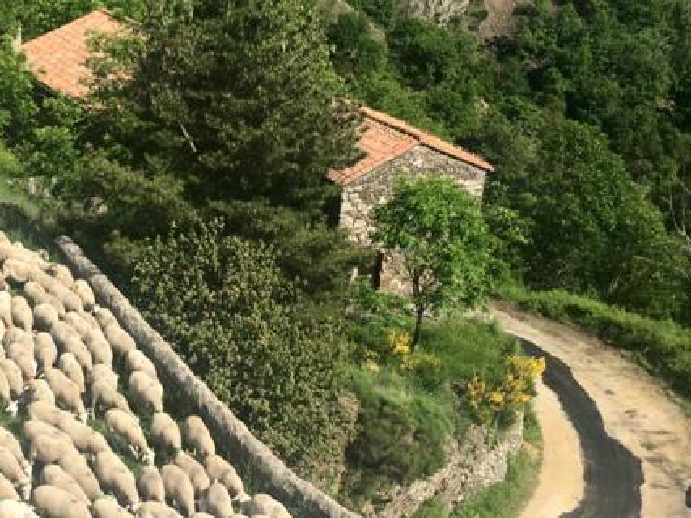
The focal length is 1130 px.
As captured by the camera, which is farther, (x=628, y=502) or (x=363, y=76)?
(x=363, y=76)

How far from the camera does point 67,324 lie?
23259mm

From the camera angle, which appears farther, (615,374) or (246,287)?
(615,374)

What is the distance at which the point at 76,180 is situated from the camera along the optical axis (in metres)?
28.8

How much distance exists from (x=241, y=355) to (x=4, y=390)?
494 cm

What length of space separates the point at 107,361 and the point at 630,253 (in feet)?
103

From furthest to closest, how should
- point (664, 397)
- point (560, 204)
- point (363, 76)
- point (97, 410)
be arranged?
point (363, 76) > point (560, 204) > point (664, 397) > point (97, 410)

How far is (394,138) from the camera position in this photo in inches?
1332

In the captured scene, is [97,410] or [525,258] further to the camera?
[525,258]

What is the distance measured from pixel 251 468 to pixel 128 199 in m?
7.59

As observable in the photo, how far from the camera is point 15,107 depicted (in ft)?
107

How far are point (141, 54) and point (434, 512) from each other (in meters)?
13.3

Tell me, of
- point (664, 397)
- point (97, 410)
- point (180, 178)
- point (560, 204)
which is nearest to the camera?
point (97, 410)

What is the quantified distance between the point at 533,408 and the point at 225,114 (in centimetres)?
1307

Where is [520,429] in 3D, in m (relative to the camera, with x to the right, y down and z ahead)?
(4.62, 4.51, 29.99)

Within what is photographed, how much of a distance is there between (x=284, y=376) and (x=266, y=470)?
9.50 ft

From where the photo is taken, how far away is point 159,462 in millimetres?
20685

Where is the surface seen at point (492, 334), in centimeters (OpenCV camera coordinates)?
(418, 214, 3218)

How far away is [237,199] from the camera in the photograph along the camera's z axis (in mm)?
26026

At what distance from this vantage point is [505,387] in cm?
2870

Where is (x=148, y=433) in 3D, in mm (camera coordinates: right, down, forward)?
(-3769, 3323, 21359)

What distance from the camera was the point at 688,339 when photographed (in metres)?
38.4

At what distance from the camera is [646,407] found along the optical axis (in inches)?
1339
